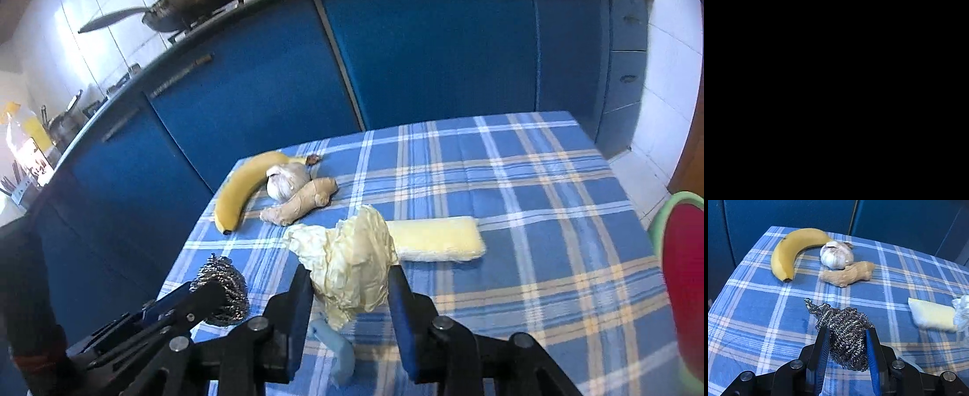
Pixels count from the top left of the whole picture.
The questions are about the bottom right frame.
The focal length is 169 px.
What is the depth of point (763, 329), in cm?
17.9
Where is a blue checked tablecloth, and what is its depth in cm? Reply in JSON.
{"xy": [765, 320], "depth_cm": 18.7}
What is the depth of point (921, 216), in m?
0.545
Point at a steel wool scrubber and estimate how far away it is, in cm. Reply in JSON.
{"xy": [844, 320], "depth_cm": 12.7}
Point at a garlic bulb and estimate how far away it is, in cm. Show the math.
Location: (836, 256)
Opposite edges: (820, 256), (853, 253)
Size in the image = √((853 - 820)² + (256 - 253)²) = 33 px
Actual size ≈ 5.4 cm
Depth = focal length · actual size / size in the image = 169 · 5.4 / 33 = 27.7 cm
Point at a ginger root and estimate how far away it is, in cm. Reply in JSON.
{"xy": [847, 274], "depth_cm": 25.0}
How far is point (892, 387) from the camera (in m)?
0.067
